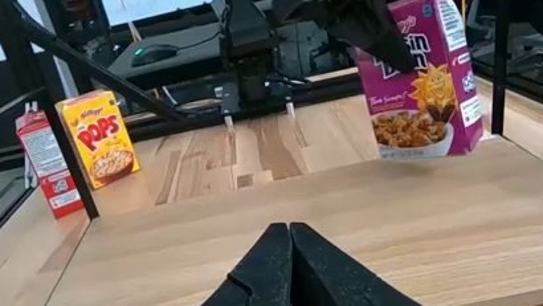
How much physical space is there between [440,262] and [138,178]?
0.449 m

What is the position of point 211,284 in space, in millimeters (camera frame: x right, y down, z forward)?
(-42, 91, 296)

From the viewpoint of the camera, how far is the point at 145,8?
2.380 metres

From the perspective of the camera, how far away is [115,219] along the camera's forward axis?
0.407m

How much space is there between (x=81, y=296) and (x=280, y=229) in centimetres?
26.7

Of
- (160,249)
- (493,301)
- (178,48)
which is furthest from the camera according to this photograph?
(178,48)

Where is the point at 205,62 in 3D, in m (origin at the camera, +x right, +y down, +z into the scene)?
(-0.168, -0.228, 1.101)

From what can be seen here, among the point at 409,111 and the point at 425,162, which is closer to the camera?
the point at 409,111

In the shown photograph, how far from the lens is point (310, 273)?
80 millimetres

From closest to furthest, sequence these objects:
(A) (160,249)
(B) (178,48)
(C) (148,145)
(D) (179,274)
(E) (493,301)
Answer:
1. (E) (493,301)
2. (D) (179,274)
3. (A) (160,249)
4. (C) (148,145)
5. (B) (178,48)

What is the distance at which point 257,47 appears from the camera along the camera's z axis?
0.703 m

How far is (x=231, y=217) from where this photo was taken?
37.1cm

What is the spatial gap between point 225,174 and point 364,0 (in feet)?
0.994

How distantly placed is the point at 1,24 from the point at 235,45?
0.327 metres

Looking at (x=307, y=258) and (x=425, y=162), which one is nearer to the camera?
(x=307, y=258)

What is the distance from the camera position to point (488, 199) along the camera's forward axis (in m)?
0.328

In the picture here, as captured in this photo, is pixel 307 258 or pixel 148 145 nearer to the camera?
pixel 307 258

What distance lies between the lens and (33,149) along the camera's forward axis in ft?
1.664

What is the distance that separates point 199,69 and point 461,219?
2.943 ft

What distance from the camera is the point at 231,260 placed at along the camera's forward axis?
31.6 centimetres

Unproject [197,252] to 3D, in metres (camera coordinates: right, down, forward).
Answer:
(-0.058, 0.078, 0.334)

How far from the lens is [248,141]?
66.1 centimetres

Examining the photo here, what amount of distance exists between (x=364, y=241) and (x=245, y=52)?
0.469m
